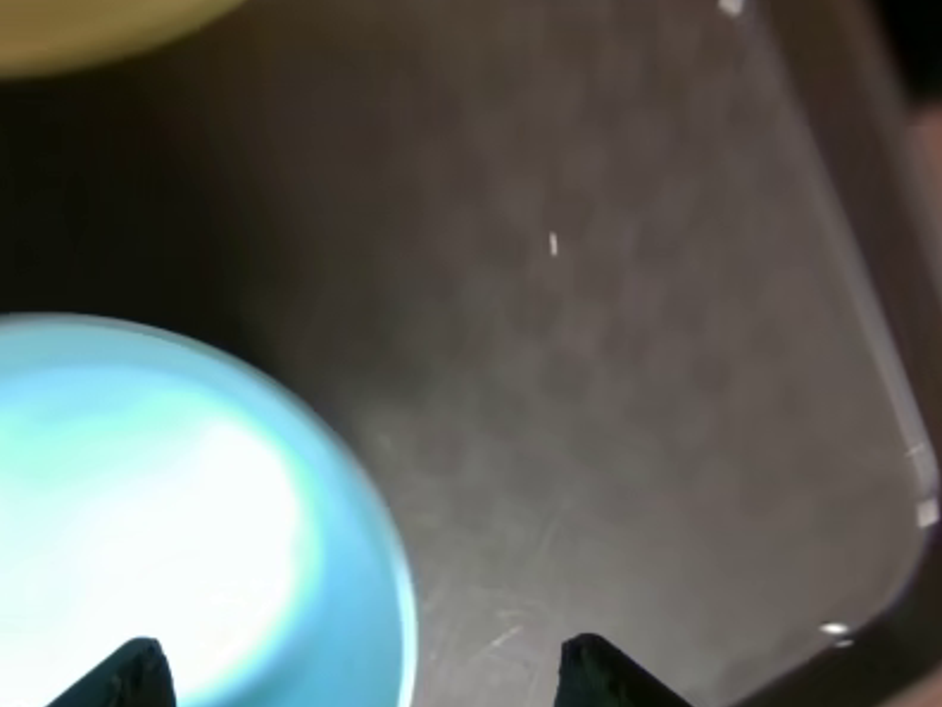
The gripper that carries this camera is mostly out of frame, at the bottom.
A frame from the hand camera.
Prompt: If you want to line up with the small light-blue bowl at column 48, row 486, is it a left or a right move? Reply in plain English.
Response: Left, that's it.

Prompt: If the end effector travels 4.8 centimetres straight along where it's pointed, does it stop short of the small light-blue bowl at column 48, row 486? (Y/N)
Response: Y

